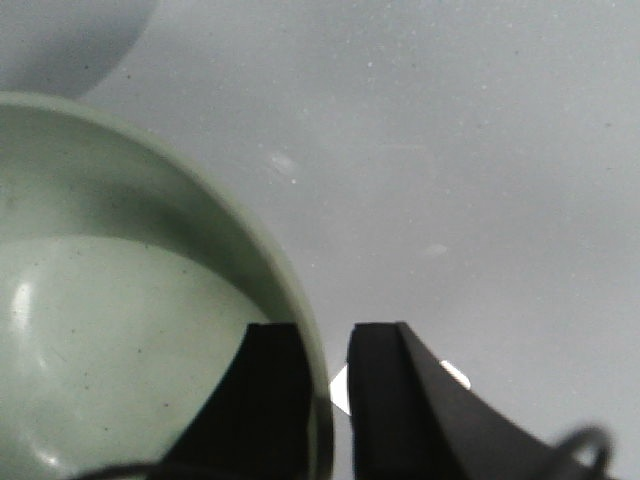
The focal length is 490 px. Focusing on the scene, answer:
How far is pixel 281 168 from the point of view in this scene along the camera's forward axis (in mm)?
148

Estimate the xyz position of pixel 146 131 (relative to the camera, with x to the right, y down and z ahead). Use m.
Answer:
(-0.052, -0.030, 0.152)

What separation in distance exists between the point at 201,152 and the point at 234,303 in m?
0.047

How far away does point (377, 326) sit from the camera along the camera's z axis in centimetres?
11.2

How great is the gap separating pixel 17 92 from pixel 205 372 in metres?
0.106

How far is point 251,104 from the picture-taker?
0.148m

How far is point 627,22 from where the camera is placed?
0.135 meters

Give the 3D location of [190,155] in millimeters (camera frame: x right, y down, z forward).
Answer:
(-39, -22, 152)

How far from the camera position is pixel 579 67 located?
0.138m

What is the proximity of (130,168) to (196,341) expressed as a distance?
55 mm

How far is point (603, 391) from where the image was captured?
0.147 m

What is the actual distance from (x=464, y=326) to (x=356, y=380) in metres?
0.067

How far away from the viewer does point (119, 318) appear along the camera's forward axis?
0.153m

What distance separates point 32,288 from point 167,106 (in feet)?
0.228

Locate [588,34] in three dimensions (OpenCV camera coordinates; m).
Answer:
(0.075, -0.053, 0.137)

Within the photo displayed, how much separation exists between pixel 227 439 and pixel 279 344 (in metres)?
0.030

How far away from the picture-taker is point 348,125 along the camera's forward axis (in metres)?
0.146

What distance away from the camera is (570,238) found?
0.143m
